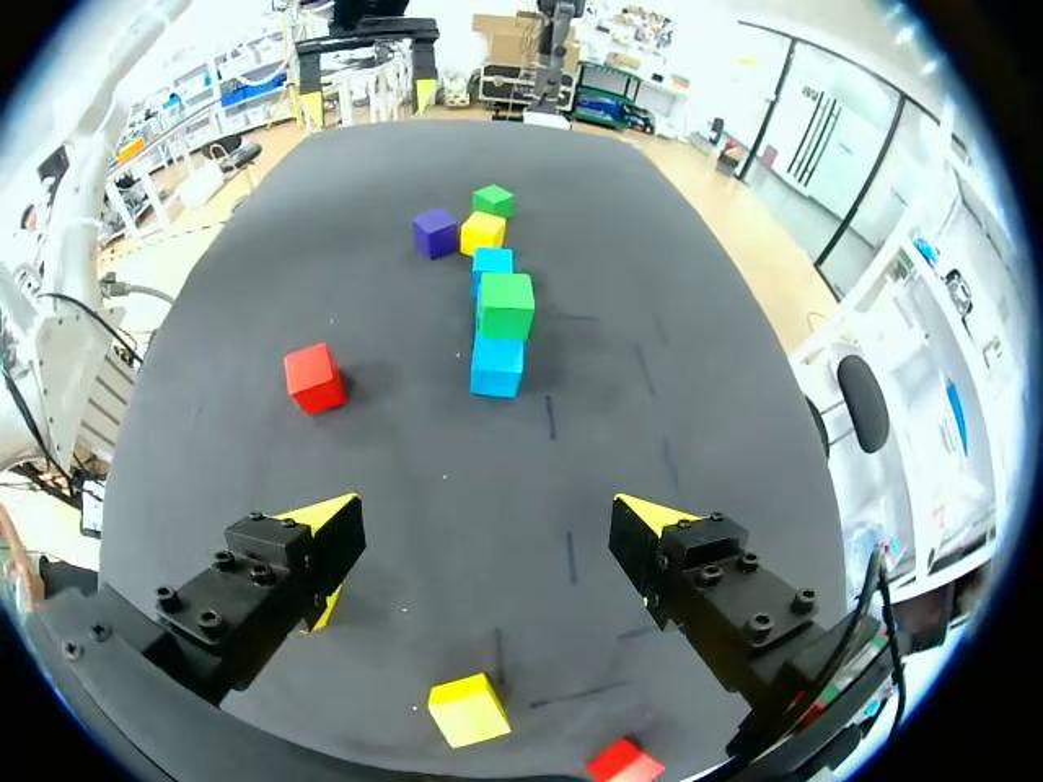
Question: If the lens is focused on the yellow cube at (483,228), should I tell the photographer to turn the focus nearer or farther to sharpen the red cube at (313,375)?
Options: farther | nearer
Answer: nearer

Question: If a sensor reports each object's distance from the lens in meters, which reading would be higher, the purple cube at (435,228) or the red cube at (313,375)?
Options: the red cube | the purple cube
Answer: the purple cube

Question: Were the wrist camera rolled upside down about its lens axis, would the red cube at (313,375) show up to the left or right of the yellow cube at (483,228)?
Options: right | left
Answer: right

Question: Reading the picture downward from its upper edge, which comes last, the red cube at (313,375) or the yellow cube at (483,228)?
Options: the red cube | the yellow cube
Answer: the red cube

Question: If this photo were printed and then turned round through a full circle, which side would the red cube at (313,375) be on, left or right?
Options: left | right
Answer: left

